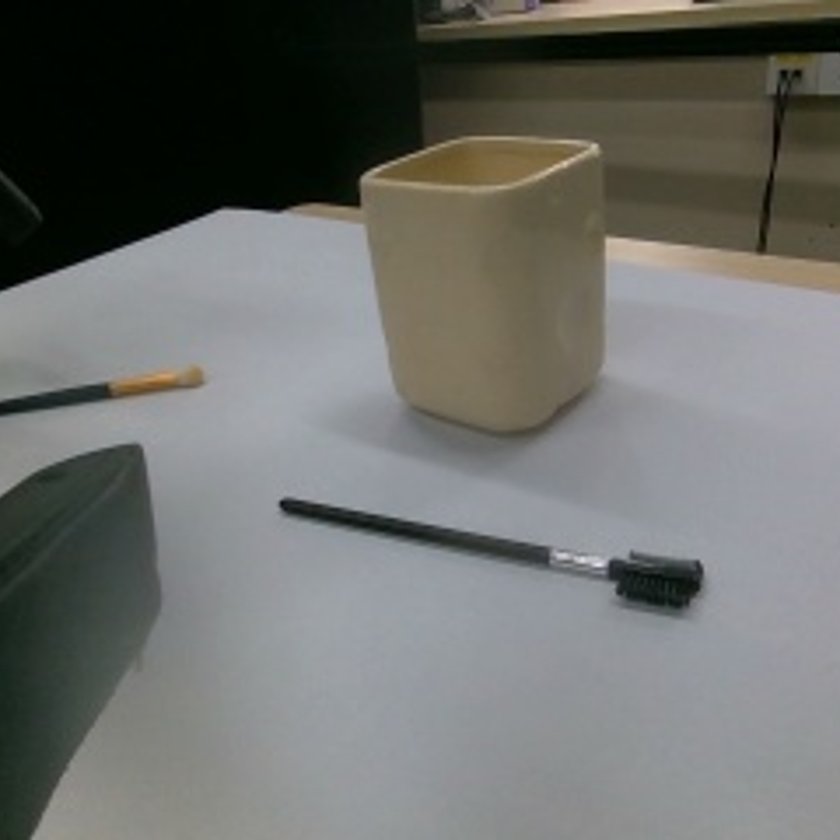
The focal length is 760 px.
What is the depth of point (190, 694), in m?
0.230
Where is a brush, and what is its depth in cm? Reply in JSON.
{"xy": [652, 579], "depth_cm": 24.5}
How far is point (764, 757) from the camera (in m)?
0.192
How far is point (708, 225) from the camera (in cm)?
153.5
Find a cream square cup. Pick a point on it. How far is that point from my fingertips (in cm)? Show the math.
Where the fingertips would meet: at (514, 462), depth ≈ 11.2 cm
Cream square cup: at (484, 208), depth ≈ 27.6 cm
Forward = object depth - fingertip depth = 27.6 - 11.2 = 16.4 cm
Right of the fingertips ≈ 0.2 cm
Down from the fingertips ≈ -8.3 cm
Total distance = sqrt(forward^2 + right^2 + down^2) = sqrt(16.4^2 + 0.2^2 + (-8.3)^2) = 18.4 cm
